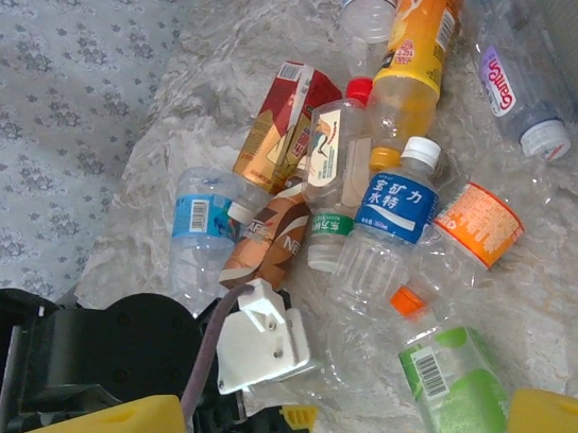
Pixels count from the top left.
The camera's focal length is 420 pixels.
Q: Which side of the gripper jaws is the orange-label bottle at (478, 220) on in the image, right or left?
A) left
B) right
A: B) right
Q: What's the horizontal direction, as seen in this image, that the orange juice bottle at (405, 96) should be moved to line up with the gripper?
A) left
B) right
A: A) left
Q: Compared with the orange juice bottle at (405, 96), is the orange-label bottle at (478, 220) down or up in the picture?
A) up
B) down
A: B) down
